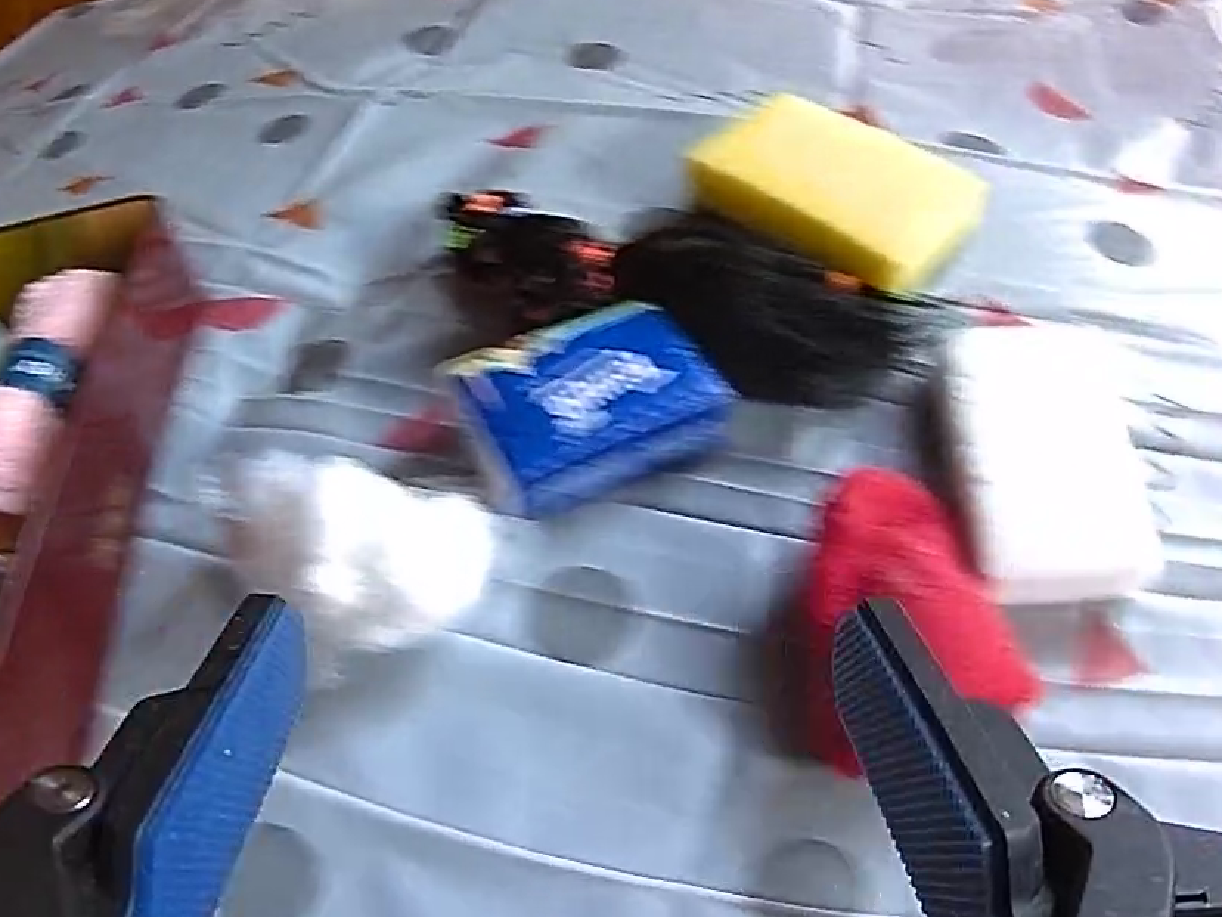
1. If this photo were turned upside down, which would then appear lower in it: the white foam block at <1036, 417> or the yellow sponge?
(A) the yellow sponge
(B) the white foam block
A
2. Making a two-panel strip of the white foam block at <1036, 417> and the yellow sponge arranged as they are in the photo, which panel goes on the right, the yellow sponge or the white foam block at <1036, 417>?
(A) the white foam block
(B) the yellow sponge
A
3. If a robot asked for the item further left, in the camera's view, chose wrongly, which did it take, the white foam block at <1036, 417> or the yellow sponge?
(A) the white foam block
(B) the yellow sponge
A
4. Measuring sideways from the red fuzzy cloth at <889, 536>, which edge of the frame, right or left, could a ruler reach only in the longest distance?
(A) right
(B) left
B
